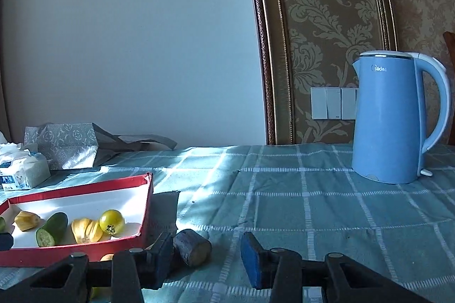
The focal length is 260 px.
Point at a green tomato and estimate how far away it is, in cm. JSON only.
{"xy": [111, 221], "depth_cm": 33.1}
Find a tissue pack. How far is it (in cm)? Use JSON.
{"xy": [21, 169], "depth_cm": 54.4}
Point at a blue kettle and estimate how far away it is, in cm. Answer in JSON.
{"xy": [392, 117], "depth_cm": 36.1}
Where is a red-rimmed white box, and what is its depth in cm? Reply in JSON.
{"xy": [147, 208], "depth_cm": 35.4}
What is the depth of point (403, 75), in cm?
32.7
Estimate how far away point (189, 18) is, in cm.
73.0
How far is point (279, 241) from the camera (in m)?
0.297
